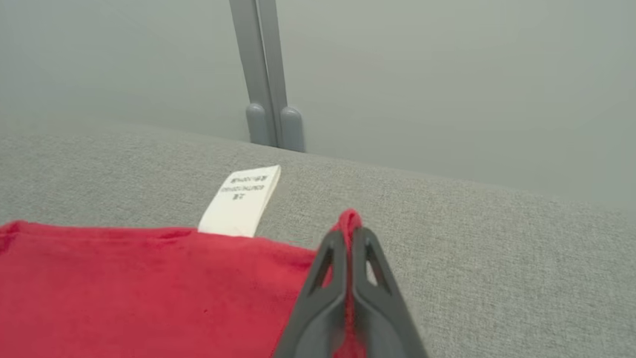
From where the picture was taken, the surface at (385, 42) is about 559mm away.
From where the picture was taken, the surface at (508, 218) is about 267mm away.
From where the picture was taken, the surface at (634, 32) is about 449mm away.
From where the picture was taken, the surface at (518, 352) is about 180mm away.
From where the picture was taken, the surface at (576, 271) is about 223mm away.
